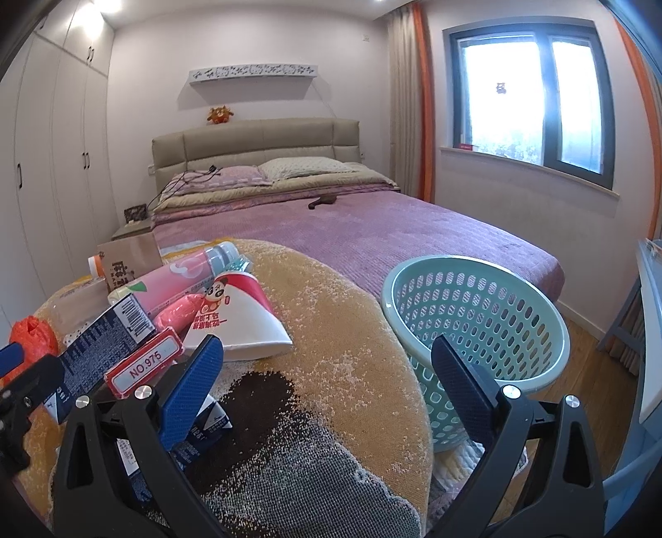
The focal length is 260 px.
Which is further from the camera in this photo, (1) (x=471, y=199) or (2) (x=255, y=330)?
(1) (x=471, y=199)

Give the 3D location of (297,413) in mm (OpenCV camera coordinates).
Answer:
(-23, 100, 156)

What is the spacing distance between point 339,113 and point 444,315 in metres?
2.450

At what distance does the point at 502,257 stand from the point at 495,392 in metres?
0.967

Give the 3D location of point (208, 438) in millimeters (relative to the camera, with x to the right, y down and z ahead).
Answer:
(-79, 110, 125)

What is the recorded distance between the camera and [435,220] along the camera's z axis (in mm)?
1202

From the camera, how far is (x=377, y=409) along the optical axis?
0.521 ft

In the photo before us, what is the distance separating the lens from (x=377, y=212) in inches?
51.37

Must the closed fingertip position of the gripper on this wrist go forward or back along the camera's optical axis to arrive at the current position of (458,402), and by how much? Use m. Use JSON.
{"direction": "back", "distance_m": 0.055}

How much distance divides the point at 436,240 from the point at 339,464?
95.4cm

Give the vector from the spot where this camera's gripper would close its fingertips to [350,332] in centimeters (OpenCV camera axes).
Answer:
(1.7, 2.1, 9.6)

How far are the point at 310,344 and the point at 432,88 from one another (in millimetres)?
2553

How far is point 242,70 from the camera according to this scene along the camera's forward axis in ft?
5.324

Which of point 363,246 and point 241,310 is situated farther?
point 363,246

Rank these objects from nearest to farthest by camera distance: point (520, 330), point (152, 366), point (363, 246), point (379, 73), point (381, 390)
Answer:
point (152, 366) < point (381, 390) < point (520, 330) < point (363, 246) < point (379, 73)

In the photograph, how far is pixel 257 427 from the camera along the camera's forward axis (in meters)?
0.143

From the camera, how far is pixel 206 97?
1.670 metres

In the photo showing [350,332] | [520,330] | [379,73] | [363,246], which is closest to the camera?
[350,332]

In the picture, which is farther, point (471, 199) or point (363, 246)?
point (471, 199)

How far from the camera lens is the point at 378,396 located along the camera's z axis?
168mm

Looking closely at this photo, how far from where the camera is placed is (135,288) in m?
0.205

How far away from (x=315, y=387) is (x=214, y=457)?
92 millimetres

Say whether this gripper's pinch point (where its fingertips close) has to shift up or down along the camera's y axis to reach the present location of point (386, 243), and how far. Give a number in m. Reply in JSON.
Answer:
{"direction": "up", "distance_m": 0.128}

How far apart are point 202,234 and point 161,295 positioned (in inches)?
37.40

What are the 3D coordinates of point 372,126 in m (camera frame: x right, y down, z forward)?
(0.443, -1.519, 2.393)

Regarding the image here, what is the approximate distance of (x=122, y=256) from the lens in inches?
8.75

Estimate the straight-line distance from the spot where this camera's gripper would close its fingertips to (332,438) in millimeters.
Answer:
75
